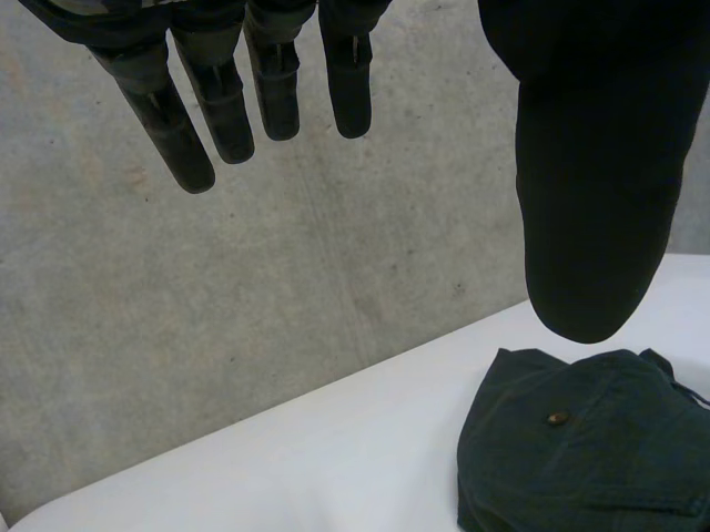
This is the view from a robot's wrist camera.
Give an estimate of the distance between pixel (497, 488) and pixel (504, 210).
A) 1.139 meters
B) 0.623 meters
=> B
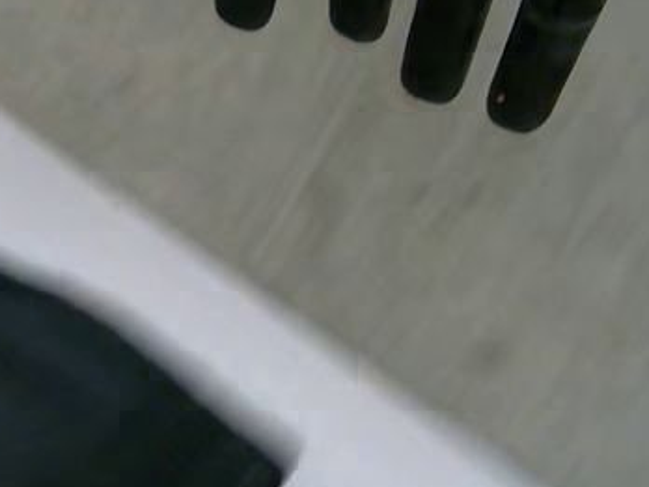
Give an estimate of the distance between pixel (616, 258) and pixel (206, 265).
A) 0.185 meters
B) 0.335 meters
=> B
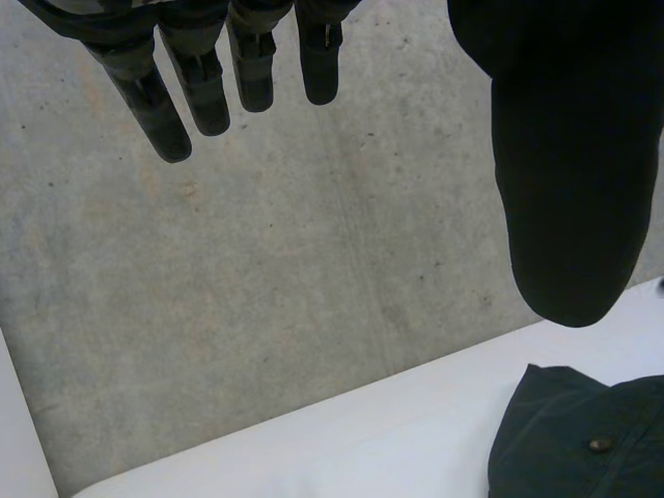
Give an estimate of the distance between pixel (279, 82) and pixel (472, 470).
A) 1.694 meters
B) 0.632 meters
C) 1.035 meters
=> B
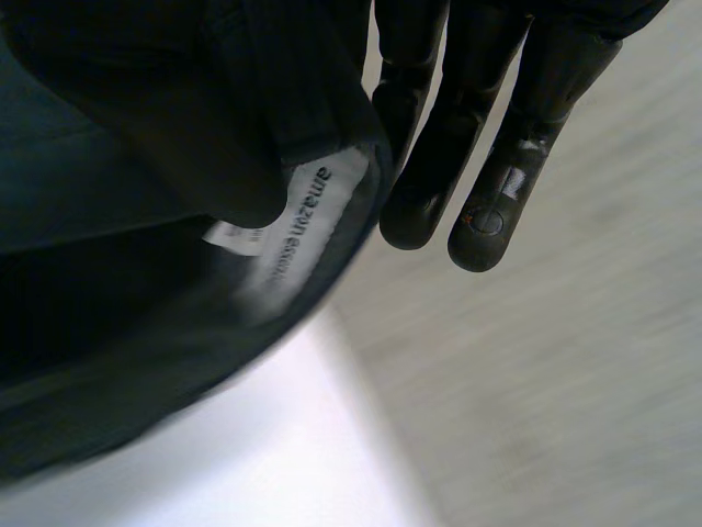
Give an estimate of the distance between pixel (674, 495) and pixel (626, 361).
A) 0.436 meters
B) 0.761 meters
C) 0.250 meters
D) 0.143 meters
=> D
